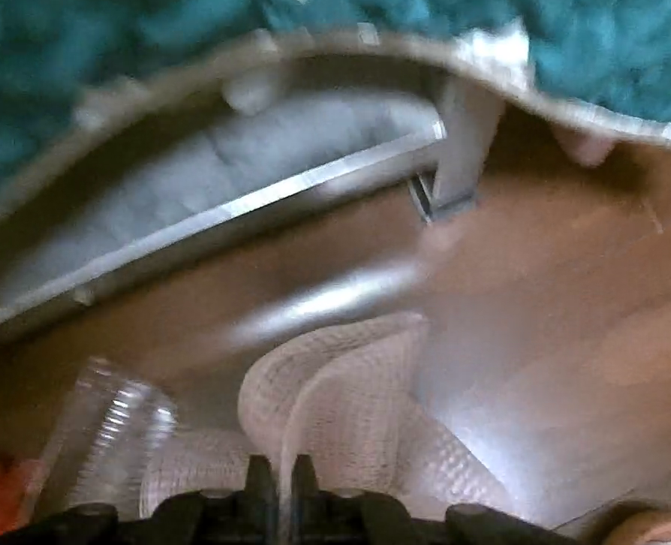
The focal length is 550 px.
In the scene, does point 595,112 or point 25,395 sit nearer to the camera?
point 595,112

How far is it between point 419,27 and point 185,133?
132 millimetres

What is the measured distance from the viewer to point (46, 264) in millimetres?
252

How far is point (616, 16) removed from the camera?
0.136 m

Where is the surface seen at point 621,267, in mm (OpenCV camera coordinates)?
(190, -8, 336)

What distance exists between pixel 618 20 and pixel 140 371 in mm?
330

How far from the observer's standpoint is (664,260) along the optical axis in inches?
13.17

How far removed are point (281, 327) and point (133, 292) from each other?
107 mm

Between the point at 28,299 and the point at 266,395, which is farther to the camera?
the point at 28,299

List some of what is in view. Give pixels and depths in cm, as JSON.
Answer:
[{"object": "floor", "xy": [630, 353], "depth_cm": 32.1}]

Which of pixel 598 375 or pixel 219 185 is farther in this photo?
pixel 598 375

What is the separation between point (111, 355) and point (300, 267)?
14.1cm

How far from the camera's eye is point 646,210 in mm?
345

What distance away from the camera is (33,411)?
1.143 ft

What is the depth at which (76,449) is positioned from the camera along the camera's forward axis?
0.337m

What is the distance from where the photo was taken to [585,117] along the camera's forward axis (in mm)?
181

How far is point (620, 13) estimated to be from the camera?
0.134m

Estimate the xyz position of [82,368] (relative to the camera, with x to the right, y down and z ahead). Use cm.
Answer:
(-17.3, 6.4, 35.3)
